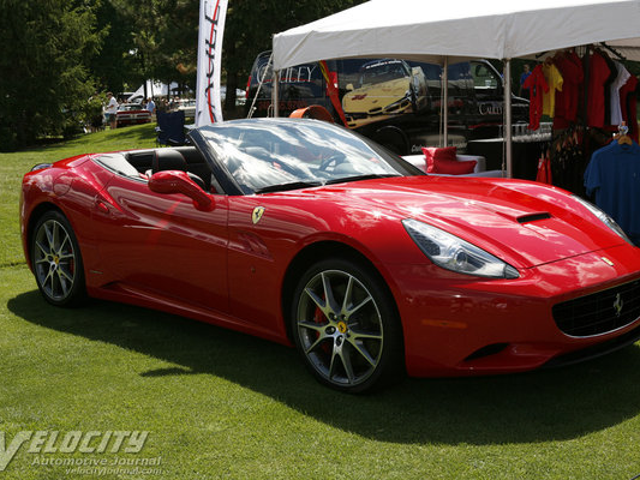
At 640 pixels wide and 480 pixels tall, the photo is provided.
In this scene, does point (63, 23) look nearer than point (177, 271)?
No

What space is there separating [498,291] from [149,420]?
1.62 meters

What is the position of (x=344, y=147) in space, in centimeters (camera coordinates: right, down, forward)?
(15, -57, 474)

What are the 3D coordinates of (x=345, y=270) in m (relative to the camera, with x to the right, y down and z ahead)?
(0.12, 0.14, 3.56)

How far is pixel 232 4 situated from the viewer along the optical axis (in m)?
26.7

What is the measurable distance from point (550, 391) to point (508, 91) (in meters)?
4.88

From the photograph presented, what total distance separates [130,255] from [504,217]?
2.32 m

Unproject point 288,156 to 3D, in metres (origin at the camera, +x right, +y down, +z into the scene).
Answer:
(-0.18, -0.48, 4.49)

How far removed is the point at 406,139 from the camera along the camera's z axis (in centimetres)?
1279

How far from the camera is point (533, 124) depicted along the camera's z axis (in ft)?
28.8

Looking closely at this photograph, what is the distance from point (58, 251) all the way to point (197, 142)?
1.50 metres

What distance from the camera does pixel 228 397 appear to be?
3.69 meters

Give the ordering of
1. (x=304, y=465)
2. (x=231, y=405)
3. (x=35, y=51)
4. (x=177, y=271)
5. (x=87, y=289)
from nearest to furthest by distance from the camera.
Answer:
(x=304, y=465)
(x=231, y=405)
(x=177, y=271)
(x=87, y=289)
(x=35, y=51)

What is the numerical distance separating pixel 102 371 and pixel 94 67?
50.0 meters

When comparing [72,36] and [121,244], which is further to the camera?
[72,36]

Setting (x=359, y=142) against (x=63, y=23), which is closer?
(x=359, y=142)

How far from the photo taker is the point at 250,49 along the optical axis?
27718 mm

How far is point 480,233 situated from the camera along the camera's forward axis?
346 centimetres

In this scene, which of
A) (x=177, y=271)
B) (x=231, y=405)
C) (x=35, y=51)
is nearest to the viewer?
(x=231, y=405)

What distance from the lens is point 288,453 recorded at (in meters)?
3.05

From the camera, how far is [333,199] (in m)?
3.82

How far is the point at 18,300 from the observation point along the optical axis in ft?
19.3

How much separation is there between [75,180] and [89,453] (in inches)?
101
